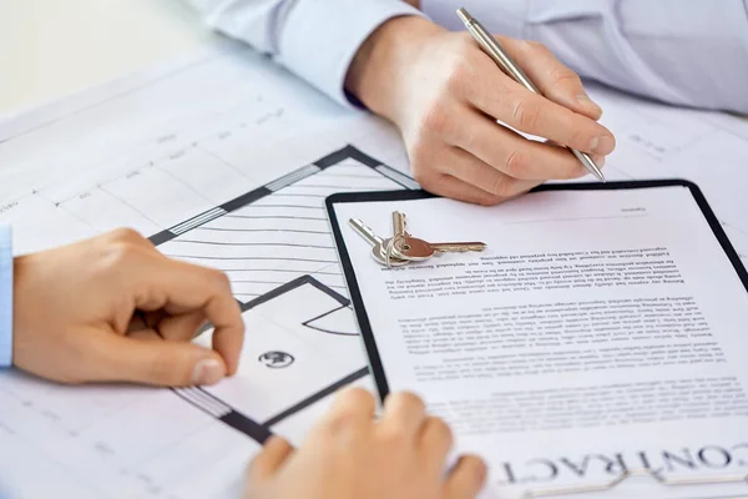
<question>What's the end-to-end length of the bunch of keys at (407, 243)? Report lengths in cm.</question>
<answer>That's around 7.5 cm.</answer>
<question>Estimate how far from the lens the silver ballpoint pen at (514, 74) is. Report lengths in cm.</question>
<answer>That's 88.3 cm.</answer>
